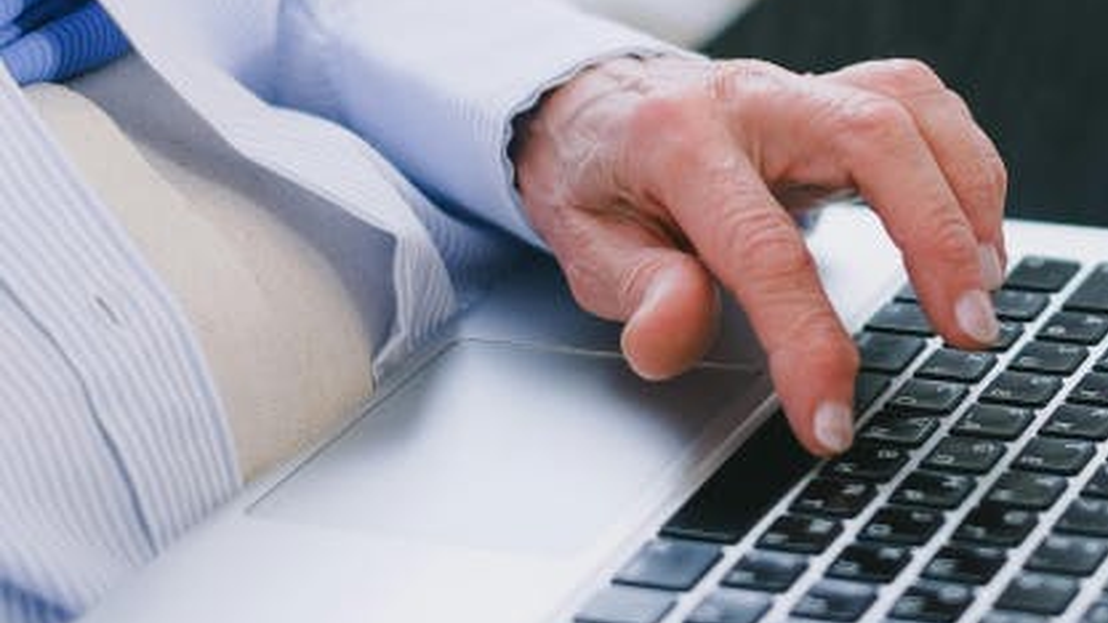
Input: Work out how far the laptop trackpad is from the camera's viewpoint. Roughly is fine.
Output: Roughly 90 centimeters
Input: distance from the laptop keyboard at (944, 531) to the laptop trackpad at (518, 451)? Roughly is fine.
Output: Roughly 12 centimeters
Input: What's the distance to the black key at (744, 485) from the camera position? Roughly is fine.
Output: Roughly 87 centimeters
